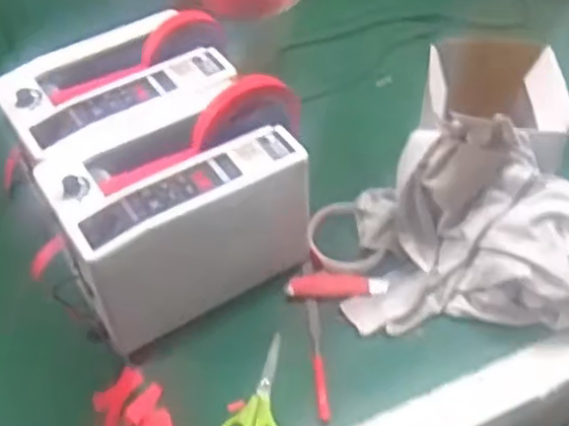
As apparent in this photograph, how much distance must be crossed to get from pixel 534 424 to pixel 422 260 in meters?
0.177

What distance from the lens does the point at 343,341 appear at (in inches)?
25.63

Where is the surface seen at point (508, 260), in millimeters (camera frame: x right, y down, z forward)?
(202, 42, 628)

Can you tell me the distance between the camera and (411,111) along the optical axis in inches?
32.61

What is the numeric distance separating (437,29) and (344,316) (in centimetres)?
45.9

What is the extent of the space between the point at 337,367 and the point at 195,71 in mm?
316

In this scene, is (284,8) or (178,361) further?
(284,8)

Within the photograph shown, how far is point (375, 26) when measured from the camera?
3.231 feet

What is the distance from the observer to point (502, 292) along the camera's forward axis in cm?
63.2

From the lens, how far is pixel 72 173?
60.3 centimetres

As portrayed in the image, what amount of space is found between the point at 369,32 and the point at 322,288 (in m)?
0.445

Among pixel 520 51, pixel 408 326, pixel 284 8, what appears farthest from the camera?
pixel 284 8

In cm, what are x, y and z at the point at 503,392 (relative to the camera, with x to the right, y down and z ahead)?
(19.0, 15.6, 60.4)

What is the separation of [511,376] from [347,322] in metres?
0.155

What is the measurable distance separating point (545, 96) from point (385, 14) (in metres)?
0.344

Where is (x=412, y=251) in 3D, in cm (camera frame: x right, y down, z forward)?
(12.4, 3.7, 68.0)

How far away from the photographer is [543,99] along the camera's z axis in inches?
27.78

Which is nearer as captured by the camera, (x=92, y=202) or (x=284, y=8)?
(x=92, y=202)

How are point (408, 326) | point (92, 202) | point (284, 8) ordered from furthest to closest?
point (284, 8)
point (408, 326)
point (92, 202)

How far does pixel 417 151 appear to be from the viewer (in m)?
0.649

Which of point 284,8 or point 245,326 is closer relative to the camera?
point 245,326

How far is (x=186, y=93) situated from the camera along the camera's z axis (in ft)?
2.211

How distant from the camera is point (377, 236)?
2.283ft
